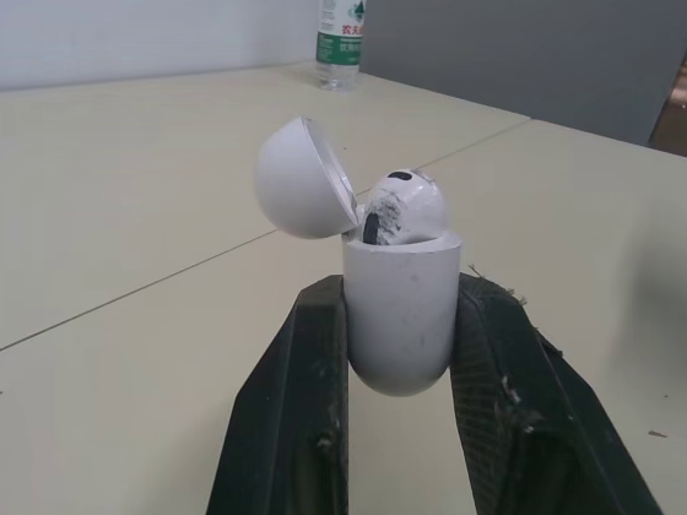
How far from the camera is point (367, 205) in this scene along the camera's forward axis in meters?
0.079

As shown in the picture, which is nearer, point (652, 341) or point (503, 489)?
point (503, 489)

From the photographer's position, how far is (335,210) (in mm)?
76

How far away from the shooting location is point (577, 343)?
9.16 inches

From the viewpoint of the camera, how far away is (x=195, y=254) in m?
0.274

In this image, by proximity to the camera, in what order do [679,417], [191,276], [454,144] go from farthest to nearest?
[454,144] > [191,276] > [679,417]

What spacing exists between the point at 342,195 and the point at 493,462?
45 millimetres

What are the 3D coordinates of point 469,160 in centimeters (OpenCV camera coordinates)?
(12.3, -9.5, 46.6)

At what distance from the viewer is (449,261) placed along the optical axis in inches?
2.98

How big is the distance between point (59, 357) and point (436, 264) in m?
0.186

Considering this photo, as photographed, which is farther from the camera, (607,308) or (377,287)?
(607,308)

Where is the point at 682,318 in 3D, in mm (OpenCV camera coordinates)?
(188, 34, 259)

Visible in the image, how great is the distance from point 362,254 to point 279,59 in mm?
773

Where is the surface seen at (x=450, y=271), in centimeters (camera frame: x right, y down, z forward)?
(1.7, 0.2, 7.7)

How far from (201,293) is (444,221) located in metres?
0.189

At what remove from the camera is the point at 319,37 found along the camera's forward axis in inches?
25.16

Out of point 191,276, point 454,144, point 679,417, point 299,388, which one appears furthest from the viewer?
point 454,144

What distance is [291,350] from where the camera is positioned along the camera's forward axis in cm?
6.8

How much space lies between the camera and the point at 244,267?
0.267 meters

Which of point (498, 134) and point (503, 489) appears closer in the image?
point (503, 489)

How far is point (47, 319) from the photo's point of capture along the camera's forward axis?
21.9 centimetres
